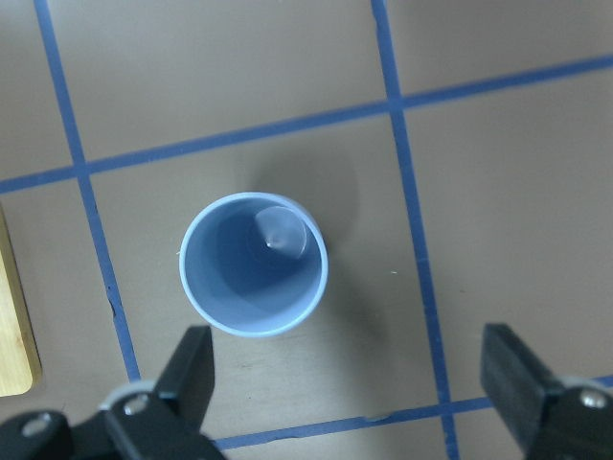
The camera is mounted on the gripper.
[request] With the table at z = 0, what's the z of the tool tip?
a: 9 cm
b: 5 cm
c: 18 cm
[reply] c: 18 cm
